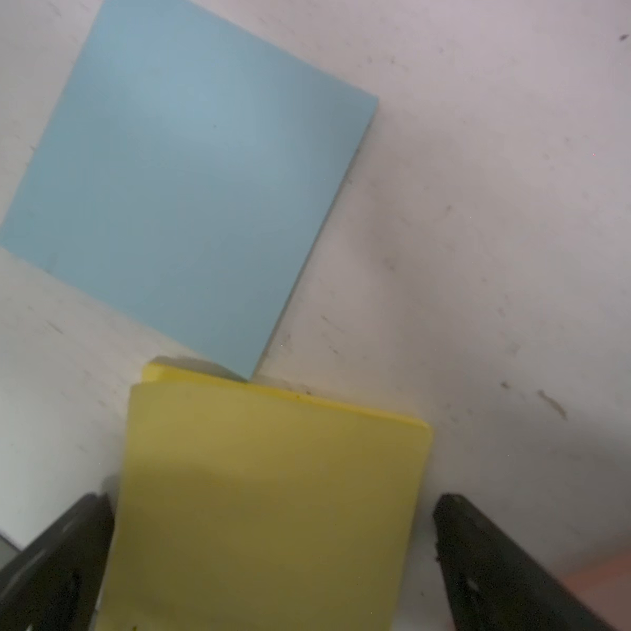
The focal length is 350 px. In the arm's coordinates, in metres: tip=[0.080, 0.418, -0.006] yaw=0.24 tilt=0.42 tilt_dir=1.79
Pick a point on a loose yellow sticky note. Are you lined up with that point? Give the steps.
Loose yellow sticky note: at (275, 448)
Where the gripper would land: (265, 515)
Offset right in the image: about 0.002 m
Offset up in the image: about 0.021 m
Image right, in the arm's axes = (cos(yaw), sin(yaw)) = (cos(0.24), sin(0.24)) = (0.971, 0.238)
Image up, in the arm's axes = (-sin(yaw), cos(yaw)) = (-0.238, 0.971)
Move = offset right * image right + offset up * image up = 0.002 * (0.971, 0.238) + 0.021 * (-0.238, 0.971) = (-0.003, 0.021) m
New position = tip + move = (0.080, 0.418) + (-0.003, 0.021) = (0.077, 0.439) m
Distance to move = sqrt((-0.003)^2 + 0.021^2) = 0.021 m
Lined up (within 0.02 m)? 0.021 >= 0.02, so no
